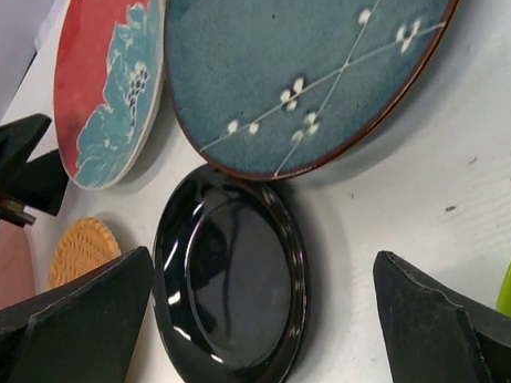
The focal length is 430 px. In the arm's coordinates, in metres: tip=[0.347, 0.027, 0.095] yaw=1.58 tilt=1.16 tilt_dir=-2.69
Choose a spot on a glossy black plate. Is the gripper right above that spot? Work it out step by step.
Glossy black plate: pixel (231, 278)
Spot straight below the gripper: (385, 260)
Gap right in the image ≈ -0.109 m
Gap up in the image ≈ -0.013 m
Image right, in the arm's axes = (cos(yaw), sin(yaw)) = (cos(1.58), sin(1.58)) = (-0.009, 1.000)
Image up, in the arm's axes = (-sin(yaw), cos(yaw)) = (-1.000, -0.009)
Move = gap right · image right + gap up · image up = -0.109 · (-0.009, 1.000) + (-0.013) · (-1.000, -0.009) = (0.014, -0.109) m
Target = tip + move = (0.347, 0.027) + (0.014, -0.109) = (0.361, -0.082) m
Distance to move = √(0.014² + (-0.109)²) = 0.110 m
Lined up (within 0.02 m)? 0.110 ≥ 0.02, so no
